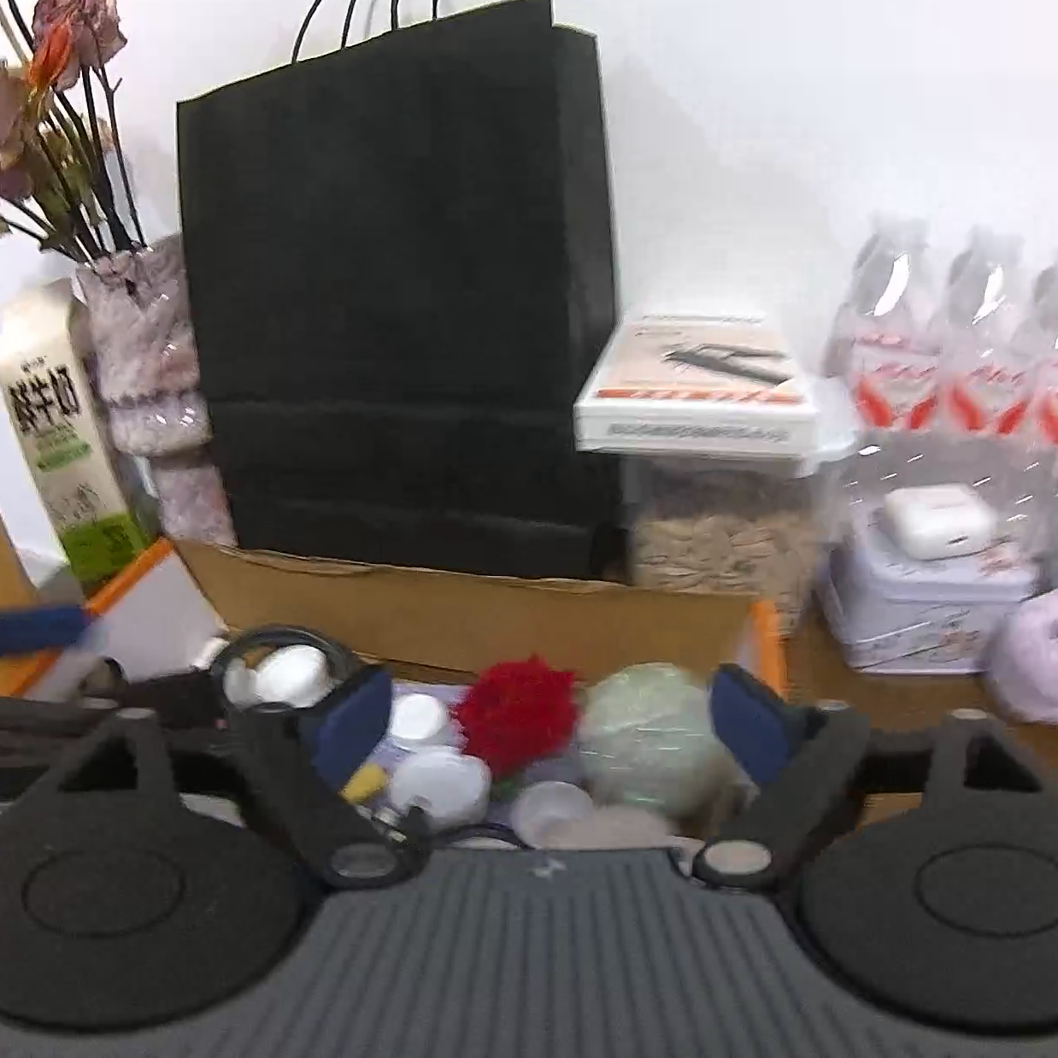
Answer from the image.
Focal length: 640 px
Does a tool sliding straight from the green ball to the flower vase move toward the image's left edge?
Answer:
yes
Would it be incorrect to say the white cap @ (441, 790) sits farther from the lens than the flower vase?
Answer:
yes
Pushing the flower vase away from the green ball: left or right, camera view?
Answer:
left
If the seed jar tows the red flower @ (522, 713) behind it, which way is the pair heading in the image, right or left?
Answer:
right
